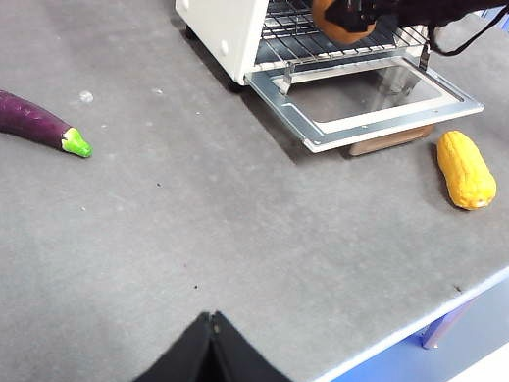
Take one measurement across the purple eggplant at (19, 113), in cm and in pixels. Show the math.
True span ≈ 3.7 cm
Opposite edges: (14, 133), (24, 100)
Apparent span = √((24 − 14)² + (133 − 100)²) = 34 px
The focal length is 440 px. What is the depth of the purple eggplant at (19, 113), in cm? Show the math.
Distance = focal length × true span / apparent span = 440 × 3.7 / 34 = 47.9 cm
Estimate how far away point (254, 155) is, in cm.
53.9
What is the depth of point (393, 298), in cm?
43.7
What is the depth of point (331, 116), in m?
0.607
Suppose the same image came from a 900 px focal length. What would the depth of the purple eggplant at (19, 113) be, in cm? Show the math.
Distance = focal length × true span / apparent span = 900 × 3.7 / 34 = 97.9 cm
